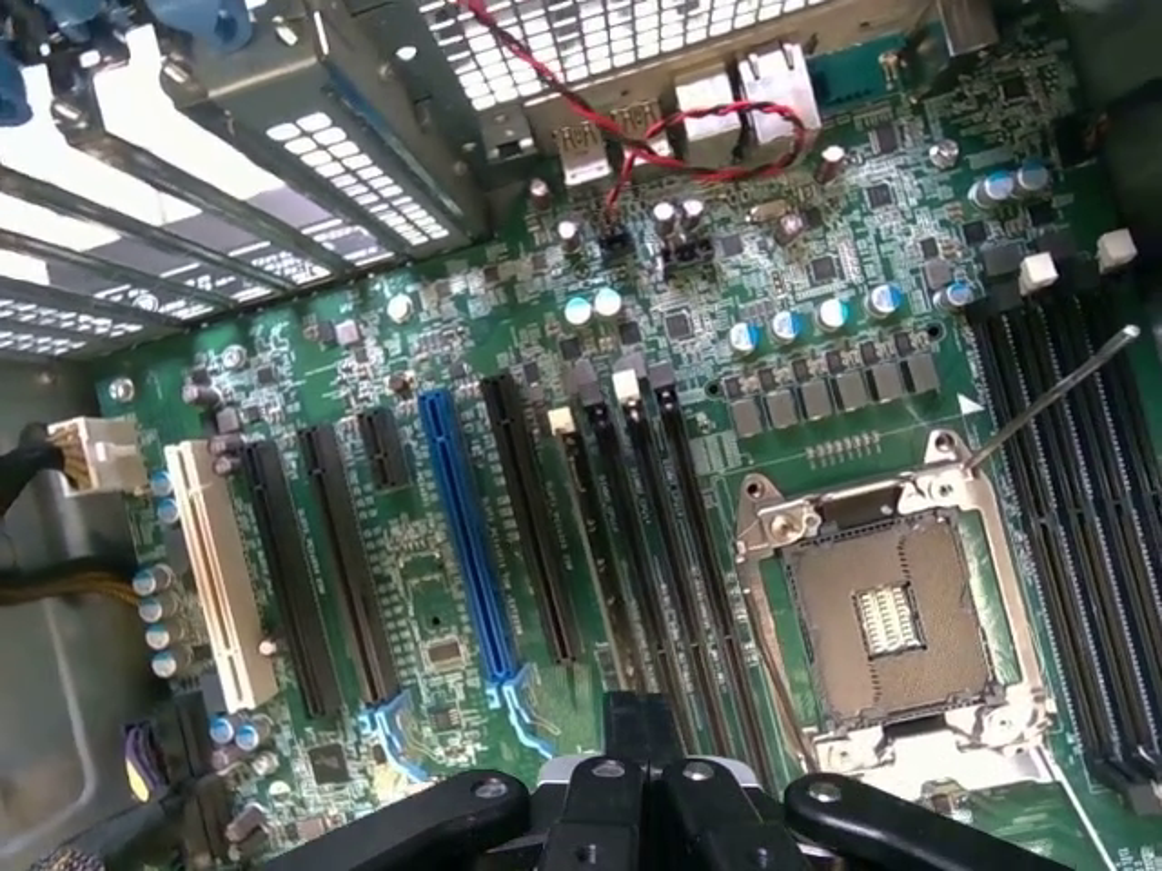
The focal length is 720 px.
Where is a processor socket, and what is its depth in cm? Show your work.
Position in the image: (890, 617)
Edge pixels: (854, 483), (931, 782)
Size in pixels = √((931 - 854)² + (782 - 483)²) = 309 px
Real size ≈ 8.9 cm
Depth = focal length × real size / size in pixels = 720 × 8.9 / 309 = 20.7 cm
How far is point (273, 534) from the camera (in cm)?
22.5
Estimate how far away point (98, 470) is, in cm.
21.8
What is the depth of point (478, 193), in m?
0.219
